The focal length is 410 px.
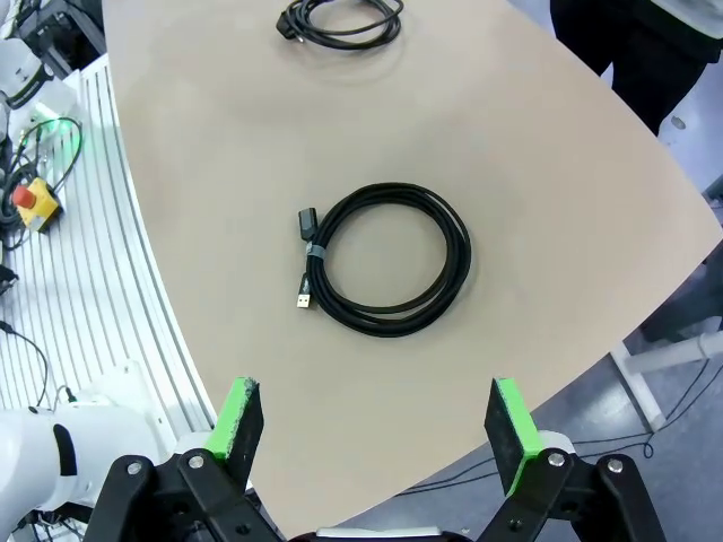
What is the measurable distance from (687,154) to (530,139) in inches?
62.93

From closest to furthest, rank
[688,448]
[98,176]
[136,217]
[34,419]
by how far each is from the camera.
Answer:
[34,419] < [136,217] < [98,176] < [688,448]

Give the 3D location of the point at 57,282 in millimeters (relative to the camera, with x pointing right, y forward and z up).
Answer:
(-564, 607, -3)

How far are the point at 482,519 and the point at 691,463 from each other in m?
0.800

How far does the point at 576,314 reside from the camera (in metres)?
0.356

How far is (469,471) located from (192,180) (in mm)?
1065

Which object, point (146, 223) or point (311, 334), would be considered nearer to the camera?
point (311, 334)

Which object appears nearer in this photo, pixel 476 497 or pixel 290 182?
pixel 290 182

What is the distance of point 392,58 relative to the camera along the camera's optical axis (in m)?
0.469

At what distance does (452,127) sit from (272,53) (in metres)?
0.275

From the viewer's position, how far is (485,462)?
108.7 cm

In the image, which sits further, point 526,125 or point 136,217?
point 136,217

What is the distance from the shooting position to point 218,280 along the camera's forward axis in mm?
404

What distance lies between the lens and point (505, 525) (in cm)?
7.7

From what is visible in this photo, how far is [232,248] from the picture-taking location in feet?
1.354

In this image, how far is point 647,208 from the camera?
1.235 ft

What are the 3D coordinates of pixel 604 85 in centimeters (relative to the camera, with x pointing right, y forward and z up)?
(32.0, 42.8, 25.9)

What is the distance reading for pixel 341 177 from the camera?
42.2cm

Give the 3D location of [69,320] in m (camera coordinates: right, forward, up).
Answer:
(-0.508, 0.580, -0.067)

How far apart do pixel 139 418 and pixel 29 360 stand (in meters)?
0.313

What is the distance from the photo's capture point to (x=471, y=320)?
366 mm

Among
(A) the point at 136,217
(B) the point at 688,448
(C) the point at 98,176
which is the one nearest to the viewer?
(A) the point at 136,217

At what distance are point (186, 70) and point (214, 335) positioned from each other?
0.403m
